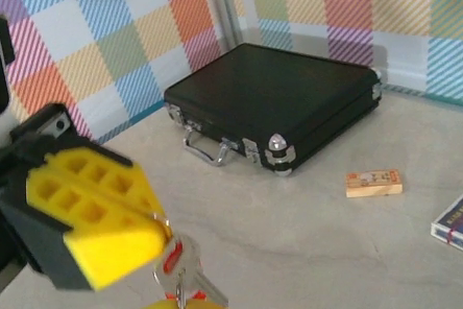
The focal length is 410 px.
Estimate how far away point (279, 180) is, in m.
0.55
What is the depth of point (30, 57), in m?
0.72
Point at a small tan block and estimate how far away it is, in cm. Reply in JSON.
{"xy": [370, 184], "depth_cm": 47.1}
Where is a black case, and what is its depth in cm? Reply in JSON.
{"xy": [272, 105], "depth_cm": 56.9}
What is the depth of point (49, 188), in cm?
17.6
